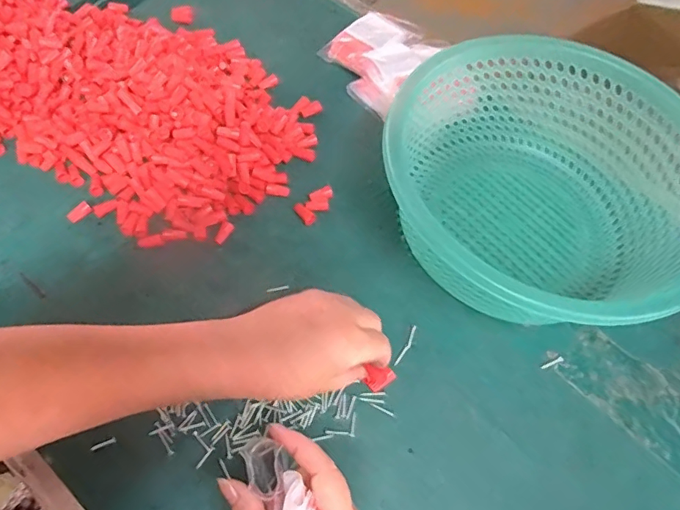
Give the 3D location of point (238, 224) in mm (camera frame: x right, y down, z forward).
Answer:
(-97, -29, 462)

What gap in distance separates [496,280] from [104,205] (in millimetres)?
372

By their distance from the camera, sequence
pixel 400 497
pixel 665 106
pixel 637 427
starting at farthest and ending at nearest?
pixel 665 106, pixel 637 427, pixel 400 497

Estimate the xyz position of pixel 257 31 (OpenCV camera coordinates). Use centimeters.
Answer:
(-10.4, -27.3, 61.8)

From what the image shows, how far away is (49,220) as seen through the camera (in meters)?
0.447

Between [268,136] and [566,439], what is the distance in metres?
0.380

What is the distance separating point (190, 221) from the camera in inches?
17.86

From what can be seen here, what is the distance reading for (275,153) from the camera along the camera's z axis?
49.7 cm

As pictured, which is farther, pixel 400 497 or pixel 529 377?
pixel 529 377

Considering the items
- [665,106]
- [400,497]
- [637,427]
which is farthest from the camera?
[665,106]

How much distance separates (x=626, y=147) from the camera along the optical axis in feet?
1.643

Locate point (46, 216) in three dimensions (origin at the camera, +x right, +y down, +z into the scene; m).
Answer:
(-0.278, -0.036, 0.449)

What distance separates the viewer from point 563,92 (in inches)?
19.93

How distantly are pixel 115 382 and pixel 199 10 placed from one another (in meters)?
0.500

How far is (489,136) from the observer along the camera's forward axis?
548 millimetres

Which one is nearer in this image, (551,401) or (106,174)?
(551,401)

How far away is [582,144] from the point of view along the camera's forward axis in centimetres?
52.7

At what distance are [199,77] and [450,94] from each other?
25.3 cm

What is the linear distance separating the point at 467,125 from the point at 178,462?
422 millimetres

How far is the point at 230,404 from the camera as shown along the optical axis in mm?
383

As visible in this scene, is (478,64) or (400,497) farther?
(478,64)

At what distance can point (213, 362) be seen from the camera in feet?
1.026

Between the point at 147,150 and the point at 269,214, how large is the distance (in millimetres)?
138
